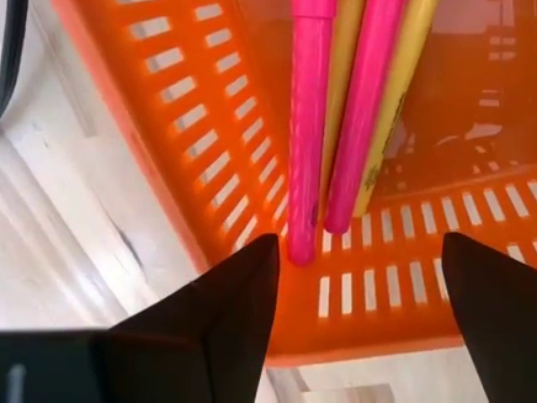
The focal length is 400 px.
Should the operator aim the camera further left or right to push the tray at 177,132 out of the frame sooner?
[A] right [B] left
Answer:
[A] right
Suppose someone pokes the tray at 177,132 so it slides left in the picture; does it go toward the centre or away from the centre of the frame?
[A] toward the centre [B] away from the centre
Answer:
[B] away from the centre
